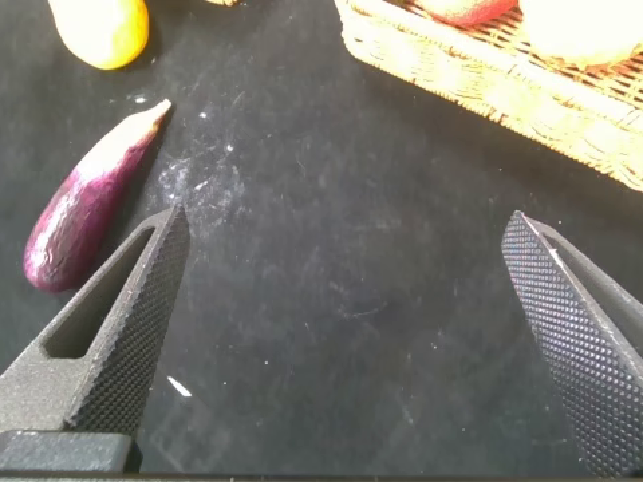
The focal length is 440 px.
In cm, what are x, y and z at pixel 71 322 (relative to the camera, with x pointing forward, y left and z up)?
(8.3, 4.8, -1.6)

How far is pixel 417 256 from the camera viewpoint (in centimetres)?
27.7

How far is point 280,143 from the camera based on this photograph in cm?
31.8

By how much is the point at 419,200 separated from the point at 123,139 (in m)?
0.227

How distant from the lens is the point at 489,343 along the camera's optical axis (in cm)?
25.6

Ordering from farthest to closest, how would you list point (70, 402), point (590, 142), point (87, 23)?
point (87, 23) > point (590, 142) > point (70, 402)

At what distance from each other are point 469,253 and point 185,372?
0.211 m

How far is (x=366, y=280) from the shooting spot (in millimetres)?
283

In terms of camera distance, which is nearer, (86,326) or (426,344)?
(86,326)

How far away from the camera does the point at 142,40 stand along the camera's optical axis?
0.349m

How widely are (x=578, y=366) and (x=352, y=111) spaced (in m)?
0.245

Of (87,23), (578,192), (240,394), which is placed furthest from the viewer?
(87,23)

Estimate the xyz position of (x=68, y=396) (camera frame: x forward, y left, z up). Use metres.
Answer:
(0.068, 0.040, -0.025)

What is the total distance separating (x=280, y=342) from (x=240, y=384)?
0.136 ft

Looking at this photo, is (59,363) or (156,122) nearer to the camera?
(59,363)

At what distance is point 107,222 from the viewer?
335 millimetres

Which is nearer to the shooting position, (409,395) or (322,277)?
(409,395)

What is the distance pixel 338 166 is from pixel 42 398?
253 mm

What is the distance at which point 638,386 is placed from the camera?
0.075 m

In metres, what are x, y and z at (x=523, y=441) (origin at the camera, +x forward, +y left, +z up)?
(0.243, -0.113, -0.112)

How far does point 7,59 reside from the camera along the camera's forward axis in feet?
1.369

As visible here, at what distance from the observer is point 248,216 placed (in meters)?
0.316

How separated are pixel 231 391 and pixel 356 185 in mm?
165
